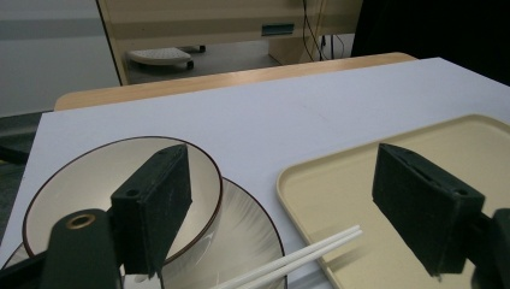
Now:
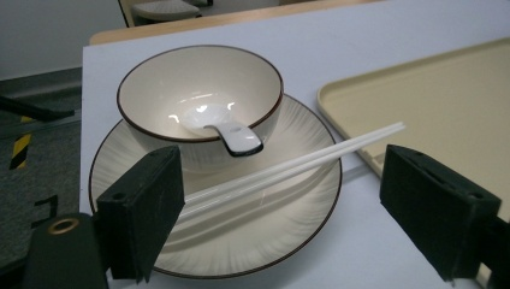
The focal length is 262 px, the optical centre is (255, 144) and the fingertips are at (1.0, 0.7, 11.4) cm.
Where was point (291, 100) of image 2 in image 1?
[244, 193]
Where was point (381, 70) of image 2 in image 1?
[347, 150]
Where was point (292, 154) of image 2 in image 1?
[241, 258]
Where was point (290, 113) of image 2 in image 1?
[242, 208]
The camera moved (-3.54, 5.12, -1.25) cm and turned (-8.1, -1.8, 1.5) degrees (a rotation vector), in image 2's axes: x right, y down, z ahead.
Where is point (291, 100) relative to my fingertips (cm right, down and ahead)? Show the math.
Match in image 1: (244, 193)
Lens distortion: small
Corrected for the turn = (244, 193) rotated by (8.1, 1.8, -1.5) degrees = (253, 156)
Shift in y = 156 − 100 = 56 px
Pixels from centre = 156 − 144 = 12 px
Depth = (focal length × move down − pixels from centre × move ahead) / shift = (262 × 5.12 − 12 × (-1.25)) / 56 = (1341.44 − (-15)) / 56 = 1356.44 / 56 = 24.2 cm
Right of the camera = (x − centre x) × depth / focal length = (291 − 255) × 24.2 / 262 = 3.3 cm
Down from the camera = (y − centre y) × depth / focal length = (100 − 144) × 24.2 / 262 = -4.1 cm
From the fingertips = (right, down, depth) − fingertips = (3.3, -4.1, 24.2) − (1.0, 0.7, 11.4) = (2.3, -4.8, 12.8) cm
Would closing now pinch that exact spot? no
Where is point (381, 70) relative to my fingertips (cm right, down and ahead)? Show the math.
Match in image 1: (347, 150)
Lens distortion: small
Corrected for the turn = (347, 150) rotated by (8.1, 1.8, -1.5) degrees = (357, 110)
Shift in y = 110 − 70 = 40 px
Pixels from centre = 110 − 144 = -34 px
Depth = (focal length × move down − pixels from centre × move ahead) / shift = (262 × 5.12 − (-34) × (-1.25)) / 40 = (1341.44 − 42.5) / 40 = 1298.94 / 40 = 32.5 cm
Right of the camera ≈ 15.8 cm
Down from the camera ≈ -9.3 cm
From the fingertips = (right, down, depth) − fingertips = (15.8, -9.3, 32.5) − (1.0, 0.7, 11.4) = (14.8, -10.0, 21.1) cm
Would closing now pinch that exact spot? no
